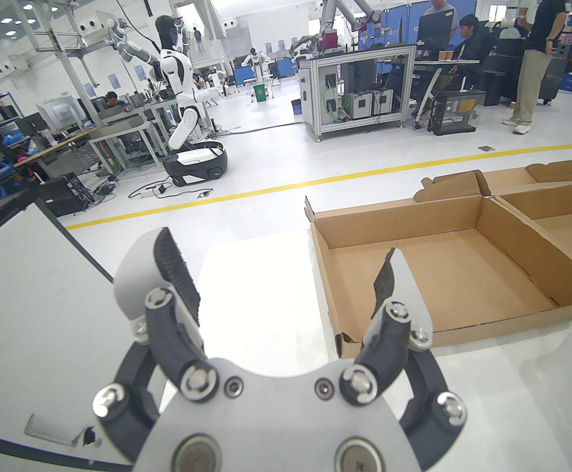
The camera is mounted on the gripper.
Of the spot at (82,262) and the spot at (463,306), the camera is closer to the spot at (463,306).
From the viewpoint of this photo, the spot at (324,257) is 0.34 meters away.
From where the picture was taken, the spot at (351,135) is about 2.89 meters away.
In camera coordinates, the spot at (466,60) has a depth of 2.33 meters.
Taking depth into account, the spot at (338,76) and the spot at (463,306) are 3.16 meters apart.
